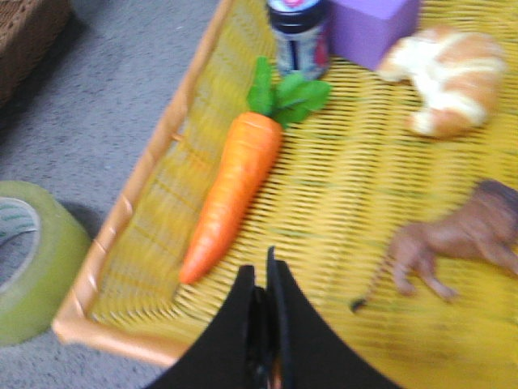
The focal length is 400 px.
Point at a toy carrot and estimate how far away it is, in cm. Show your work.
Pixel: (254, 139)
Endpoints: (218, 261), (294, 73)
Size in pixels = sqrt((294 - 218)**2 + (261 - 73)**2) = 203 px
True size ~ 16.0 cm
Depth = focal length * true size / size in pixels = 400 * 16.0 / 203 = 31.5 cm
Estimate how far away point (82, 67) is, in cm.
43.7
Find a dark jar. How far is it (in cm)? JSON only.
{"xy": [299, 23], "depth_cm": 30.6}
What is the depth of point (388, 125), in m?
0.335
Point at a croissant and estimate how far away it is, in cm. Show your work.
Pixel: (456, 68)
Endpoints: (427, 29), (465, 129)
Size in pixels = sqrt((465 - 427)**2 + (129 - 29)**2) = 107 px
True size ~ 8.8 cm
Depth = focal length * true size / size in pixels = 400 * 8.8 / 107 = 32.9 cm
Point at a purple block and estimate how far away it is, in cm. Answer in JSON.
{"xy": [366, 26], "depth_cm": 32.6}
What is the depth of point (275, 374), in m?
0.093
